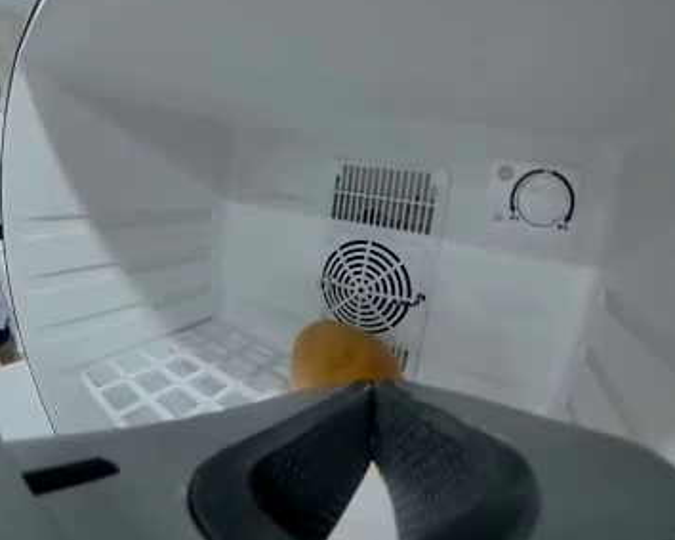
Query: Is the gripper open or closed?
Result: The gripper looks closed, with its fingertips together.
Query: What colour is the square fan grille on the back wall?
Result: the fan grille is round, and white
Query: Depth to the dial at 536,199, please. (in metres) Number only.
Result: 0.170
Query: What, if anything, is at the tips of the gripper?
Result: a rounded orange-brown object
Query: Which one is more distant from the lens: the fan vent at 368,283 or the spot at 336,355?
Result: fan vent
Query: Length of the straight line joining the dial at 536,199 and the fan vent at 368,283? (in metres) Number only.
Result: 0.144
